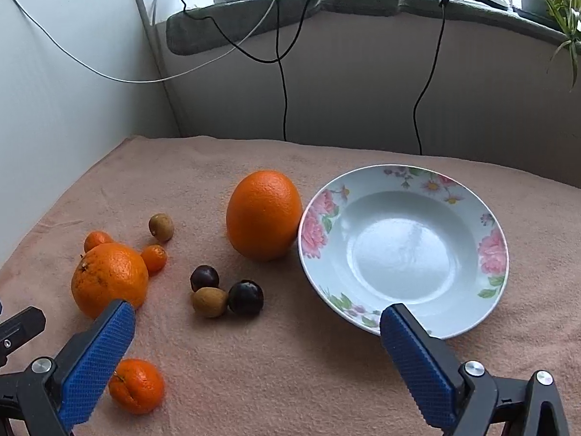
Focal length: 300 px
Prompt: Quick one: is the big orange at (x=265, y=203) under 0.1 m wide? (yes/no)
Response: yes

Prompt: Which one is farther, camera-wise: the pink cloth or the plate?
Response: plate

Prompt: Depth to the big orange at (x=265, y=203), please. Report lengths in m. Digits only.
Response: 0.227

